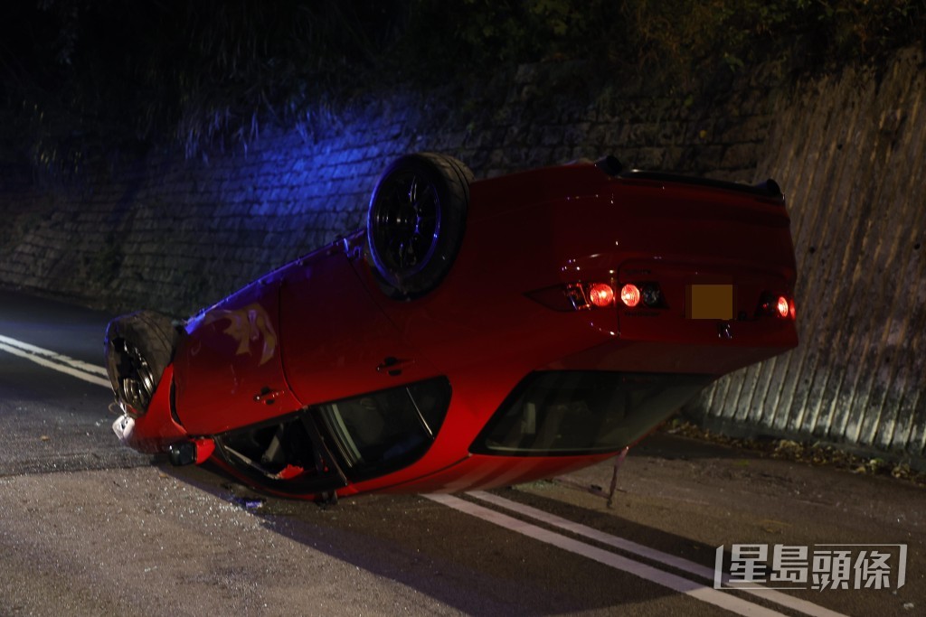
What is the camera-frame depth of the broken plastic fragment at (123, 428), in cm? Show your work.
Edge pixels: (124, 414), (124, 444)
Physical size across the line of sight ≈ 18.7 cm
Apparent size = 444 - 414 = 30 px
Focal length ≈ 1010 px
Depth = focal length × physical size / apparent size = 1010 × 18.7 / 30 = 629.6 cm
